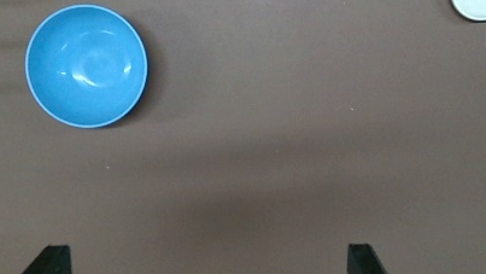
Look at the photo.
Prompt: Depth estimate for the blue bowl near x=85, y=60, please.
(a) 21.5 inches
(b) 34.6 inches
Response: (a) 21.5 inches

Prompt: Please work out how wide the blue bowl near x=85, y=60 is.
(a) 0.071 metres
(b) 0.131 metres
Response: (b) 0.131 metres

